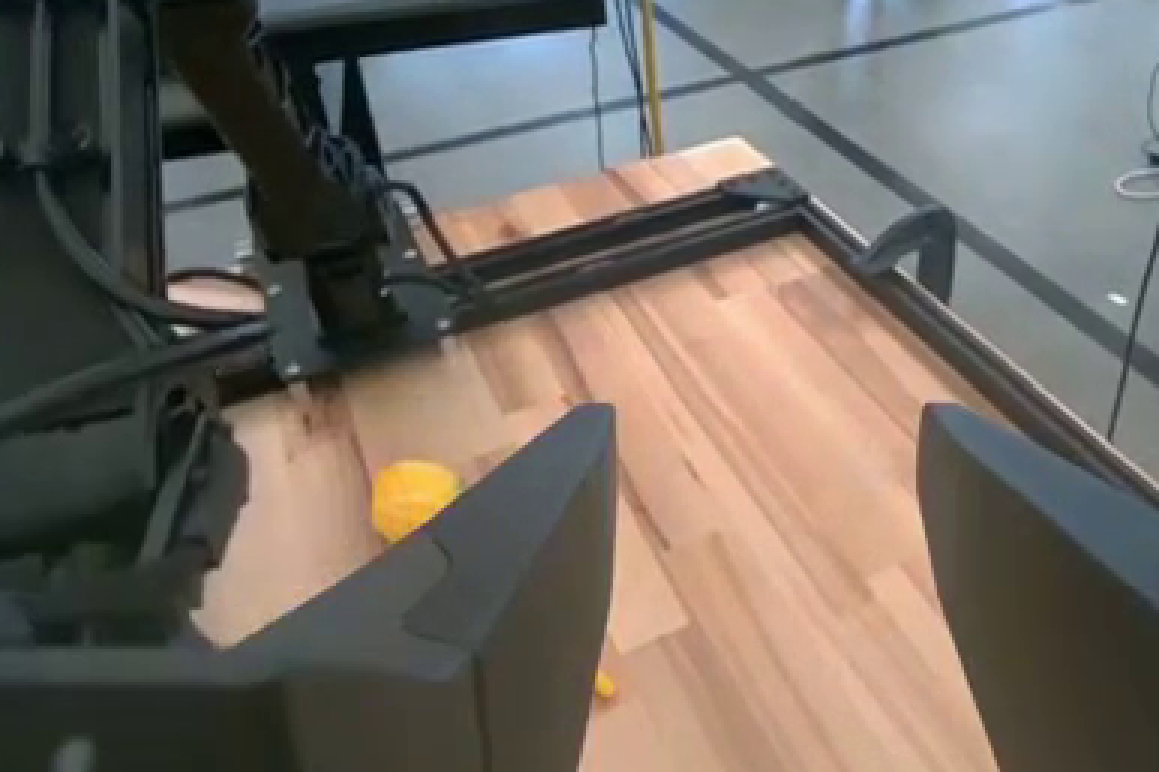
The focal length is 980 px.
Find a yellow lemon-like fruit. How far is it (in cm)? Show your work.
Pixel: (418, 485)
Endpoints: (374, 521), (440, 465)
Span in pixels = sqrt((440 - 374)**2 + (521 - 465)**2) = 87 px
Physical span ~ 4.8 cm
Depth = focal length * physical span / span in pixels = 980 * 4.8 / 87 = 54.1 cm
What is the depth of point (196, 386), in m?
0.29
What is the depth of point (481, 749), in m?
0.06
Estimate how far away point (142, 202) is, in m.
0.30
